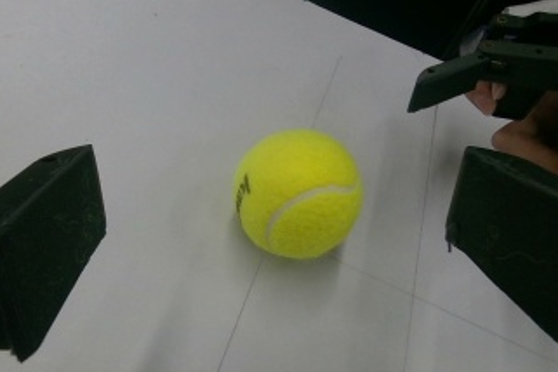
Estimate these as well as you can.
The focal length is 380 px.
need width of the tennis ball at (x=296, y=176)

Roughly 6.3 centimeters.

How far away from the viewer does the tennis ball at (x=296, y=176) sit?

Roughly 17.1 centimeters.

